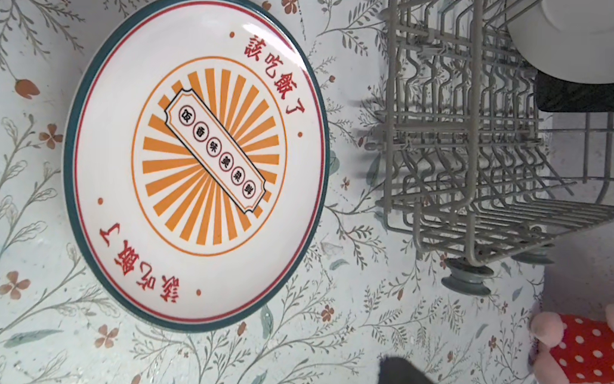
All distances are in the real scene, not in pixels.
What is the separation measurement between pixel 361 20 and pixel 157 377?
28.9cm

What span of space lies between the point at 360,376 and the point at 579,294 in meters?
0.44

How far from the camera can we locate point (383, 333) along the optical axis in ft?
1.34

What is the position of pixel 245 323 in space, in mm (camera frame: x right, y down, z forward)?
(-46, 86, 289)

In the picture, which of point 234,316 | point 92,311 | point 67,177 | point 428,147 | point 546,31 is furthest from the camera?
point 546,31

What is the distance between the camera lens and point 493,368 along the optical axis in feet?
1.89

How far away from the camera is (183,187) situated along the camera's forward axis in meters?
0.22

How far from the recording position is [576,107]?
0.53 meters

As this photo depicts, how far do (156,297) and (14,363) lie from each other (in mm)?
78

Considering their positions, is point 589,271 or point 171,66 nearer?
point 171,66

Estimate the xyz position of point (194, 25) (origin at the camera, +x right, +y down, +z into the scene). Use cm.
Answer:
(-6.0, -8.4, 20.3)

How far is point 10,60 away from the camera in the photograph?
0.16m

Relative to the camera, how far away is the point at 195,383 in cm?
26.4

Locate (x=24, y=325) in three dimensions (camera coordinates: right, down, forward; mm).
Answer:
(-143, 66, 182)

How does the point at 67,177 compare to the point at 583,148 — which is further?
the point at 583,148

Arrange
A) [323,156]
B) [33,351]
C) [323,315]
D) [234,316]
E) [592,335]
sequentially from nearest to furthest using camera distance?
[33,351], [234,316], [323,156], [323,315], [592,335]

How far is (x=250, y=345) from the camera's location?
0.29 m

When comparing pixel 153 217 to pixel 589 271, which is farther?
pixel 589 271

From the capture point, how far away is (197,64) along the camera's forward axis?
21.2cm

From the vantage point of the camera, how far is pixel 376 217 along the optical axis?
0.38 m

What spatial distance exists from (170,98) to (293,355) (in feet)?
0.70

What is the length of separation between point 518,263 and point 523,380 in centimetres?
15.4

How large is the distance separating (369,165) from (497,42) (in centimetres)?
22.7
